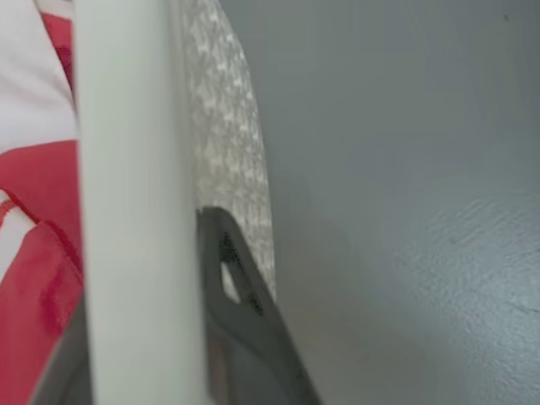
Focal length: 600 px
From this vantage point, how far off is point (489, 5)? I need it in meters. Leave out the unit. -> 0.204
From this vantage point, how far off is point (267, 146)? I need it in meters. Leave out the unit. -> 0.217
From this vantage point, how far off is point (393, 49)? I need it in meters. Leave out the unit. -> 0.210
